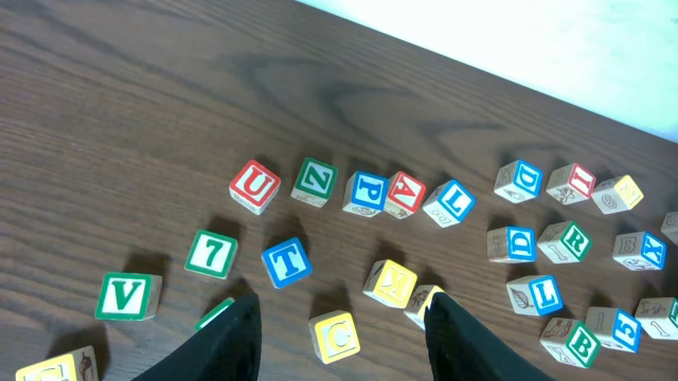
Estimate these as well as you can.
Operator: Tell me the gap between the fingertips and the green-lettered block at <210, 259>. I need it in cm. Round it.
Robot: roughly 18 cm
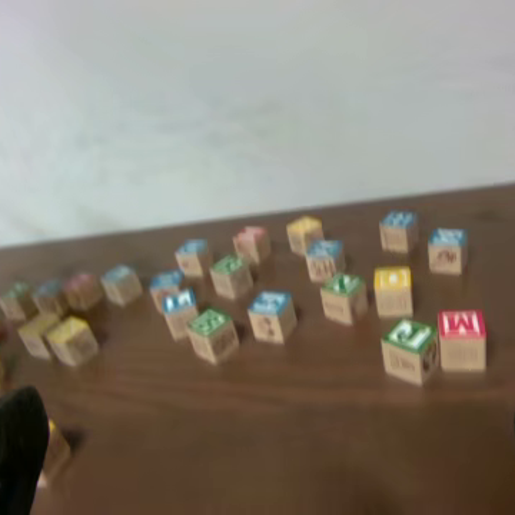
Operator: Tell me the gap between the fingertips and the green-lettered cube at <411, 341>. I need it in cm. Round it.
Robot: roughly 25 cm
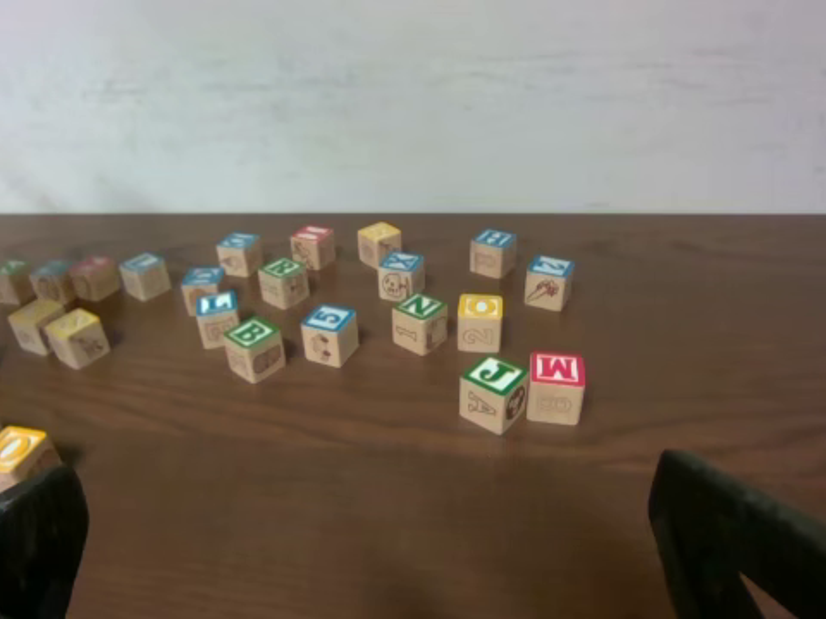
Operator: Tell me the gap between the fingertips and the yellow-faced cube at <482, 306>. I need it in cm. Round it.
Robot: roughly 31 cm
